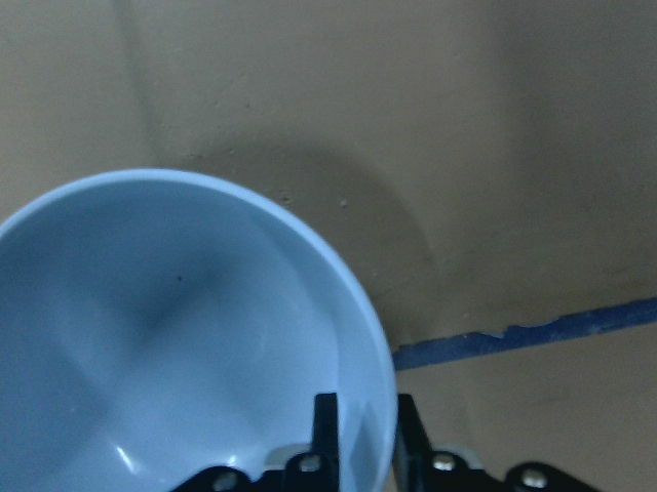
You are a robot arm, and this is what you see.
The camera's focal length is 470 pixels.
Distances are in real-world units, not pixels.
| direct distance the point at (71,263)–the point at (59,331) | 2.9 centimeters |
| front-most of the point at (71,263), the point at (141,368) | The point at (71,263) |
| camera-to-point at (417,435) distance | 12.9 centimeters |
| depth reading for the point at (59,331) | 16.6 centimeters |
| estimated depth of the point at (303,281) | 16.6 centimeters |
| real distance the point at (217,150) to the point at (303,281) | 6.3 centimeters |
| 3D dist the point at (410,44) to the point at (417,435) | 13.6 centimeters |
